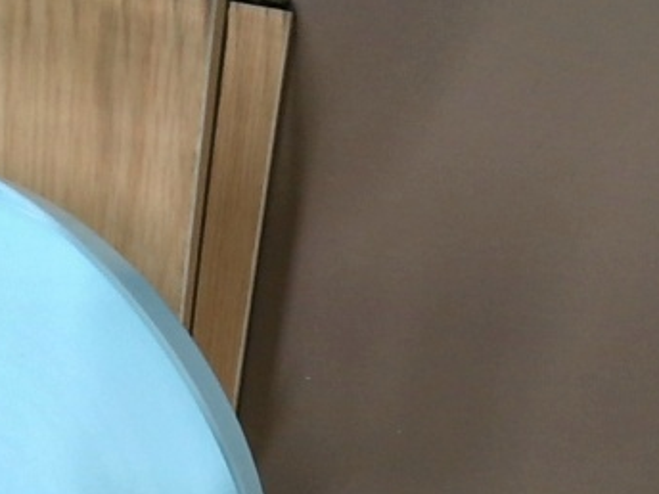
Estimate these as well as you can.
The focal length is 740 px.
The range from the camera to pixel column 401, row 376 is 0.383 metres.
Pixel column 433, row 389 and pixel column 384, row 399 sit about 0.027 metres from each other.
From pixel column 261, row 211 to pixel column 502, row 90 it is 0.121 metres.
